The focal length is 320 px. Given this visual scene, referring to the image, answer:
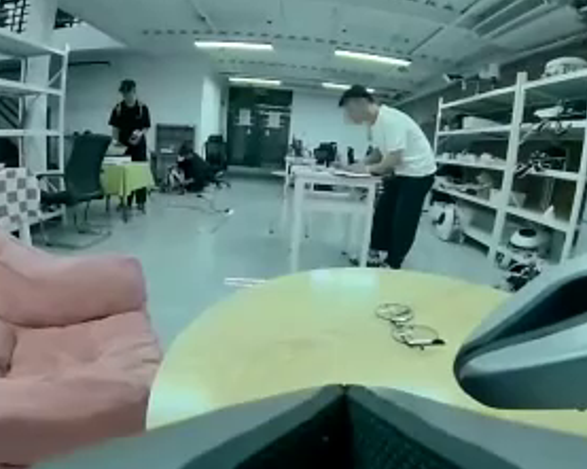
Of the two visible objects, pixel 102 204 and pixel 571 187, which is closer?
pixel 571 187

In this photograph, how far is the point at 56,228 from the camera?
3193mm

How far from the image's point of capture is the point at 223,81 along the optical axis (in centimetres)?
587.8

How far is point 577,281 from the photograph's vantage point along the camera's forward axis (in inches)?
4.88

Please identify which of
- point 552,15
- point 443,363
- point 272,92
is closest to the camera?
point 443,363

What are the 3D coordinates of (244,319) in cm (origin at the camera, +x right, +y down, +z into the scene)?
(-6.3, 10.8, 40.3)

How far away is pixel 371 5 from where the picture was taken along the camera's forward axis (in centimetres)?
326.8

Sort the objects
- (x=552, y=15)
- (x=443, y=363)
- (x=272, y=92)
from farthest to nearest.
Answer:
1. (x=272, y=92)
2. (x=552, y=15)
3. (x=443, y=363)

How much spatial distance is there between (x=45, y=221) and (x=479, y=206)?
5.33 m

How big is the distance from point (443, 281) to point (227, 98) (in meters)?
6.13

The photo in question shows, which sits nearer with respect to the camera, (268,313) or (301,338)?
(301,338)

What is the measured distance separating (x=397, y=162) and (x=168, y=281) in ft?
6.29

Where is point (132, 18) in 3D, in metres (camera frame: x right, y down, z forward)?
(-2.597, -3.314, 4.246)

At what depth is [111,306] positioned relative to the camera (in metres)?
0.86

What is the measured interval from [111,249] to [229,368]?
9.858ft

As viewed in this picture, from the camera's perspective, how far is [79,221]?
3.52m

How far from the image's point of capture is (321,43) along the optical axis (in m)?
5.05

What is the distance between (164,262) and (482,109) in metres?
4.41

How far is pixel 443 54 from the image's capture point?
4.53 metres

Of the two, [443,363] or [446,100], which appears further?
[446,100]

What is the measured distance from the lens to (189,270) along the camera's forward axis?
2.57 m

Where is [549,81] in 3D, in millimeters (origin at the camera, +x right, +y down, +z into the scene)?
(2289, -1413, 2178)

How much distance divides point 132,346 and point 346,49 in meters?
5.10
